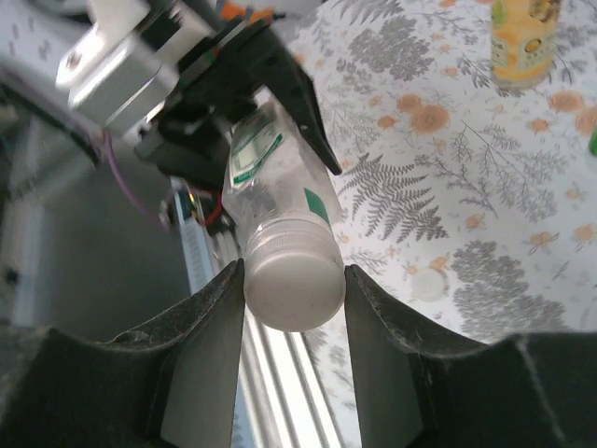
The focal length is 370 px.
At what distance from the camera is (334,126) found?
1.732ft

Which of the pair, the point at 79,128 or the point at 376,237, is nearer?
the point at 376,237

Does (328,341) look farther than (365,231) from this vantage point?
No

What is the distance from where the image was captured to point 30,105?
0.667m

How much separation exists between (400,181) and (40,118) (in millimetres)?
682

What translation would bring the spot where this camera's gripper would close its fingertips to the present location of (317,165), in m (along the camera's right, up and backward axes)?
(0.012, 0.054, -0.075)

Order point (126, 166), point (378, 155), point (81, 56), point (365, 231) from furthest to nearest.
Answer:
point (126, 166), point (378, 155), point (365, 231), point (81, 56)

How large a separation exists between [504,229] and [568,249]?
2.21 inches

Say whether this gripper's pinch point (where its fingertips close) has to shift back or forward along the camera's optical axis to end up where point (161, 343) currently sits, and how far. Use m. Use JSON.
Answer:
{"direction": "back", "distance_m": 0.080}

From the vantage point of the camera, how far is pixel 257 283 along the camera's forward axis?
0.135 metres

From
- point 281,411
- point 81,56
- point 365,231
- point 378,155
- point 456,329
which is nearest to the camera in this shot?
point 81,56

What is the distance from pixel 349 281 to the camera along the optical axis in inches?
5.18

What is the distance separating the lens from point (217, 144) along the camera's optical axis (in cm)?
26.6

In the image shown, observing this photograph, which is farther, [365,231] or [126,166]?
[126,166]

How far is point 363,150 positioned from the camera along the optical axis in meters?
0.487

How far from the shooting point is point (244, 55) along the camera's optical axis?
191 millimetres

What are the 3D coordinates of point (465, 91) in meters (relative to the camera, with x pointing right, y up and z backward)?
(0.207, 0.165, -0.458)

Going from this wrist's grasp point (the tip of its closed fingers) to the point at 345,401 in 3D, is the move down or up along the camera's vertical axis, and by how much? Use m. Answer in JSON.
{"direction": "down", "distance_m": 0.159}

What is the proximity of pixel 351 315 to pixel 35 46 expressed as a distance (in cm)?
45.9

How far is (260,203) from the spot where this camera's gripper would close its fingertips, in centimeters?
4.4

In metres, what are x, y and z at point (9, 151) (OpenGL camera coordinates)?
(-0.816, 0.199, -1.020)

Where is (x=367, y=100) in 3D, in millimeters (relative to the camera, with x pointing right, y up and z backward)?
(97, 174, -523)

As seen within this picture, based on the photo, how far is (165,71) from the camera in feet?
0.495

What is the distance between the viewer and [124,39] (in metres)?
0.142

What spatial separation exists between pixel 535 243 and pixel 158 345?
1.247 ft

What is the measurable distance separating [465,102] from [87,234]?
2.187 feet

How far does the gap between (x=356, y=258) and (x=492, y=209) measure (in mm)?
153
